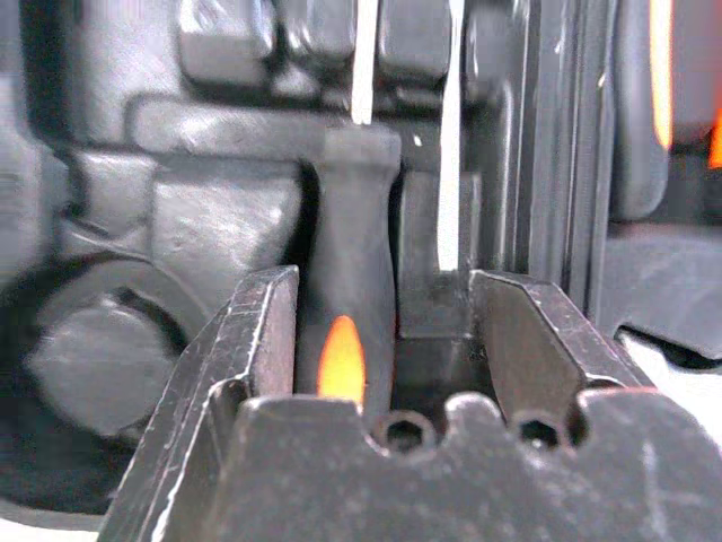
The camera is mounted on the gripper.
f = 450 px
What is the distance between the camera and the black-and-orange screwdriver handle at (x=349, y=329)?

10.9 centimetres

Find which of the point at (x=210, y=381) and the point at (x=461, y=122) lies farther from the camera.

the point at (x=461, y=122)

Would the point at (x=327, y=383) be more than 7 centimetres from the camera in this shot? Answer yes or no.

yes

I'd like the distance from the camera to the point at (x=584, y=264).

10.2 centimetres

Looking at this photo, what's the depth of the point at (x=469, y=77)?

11.4 centimetres

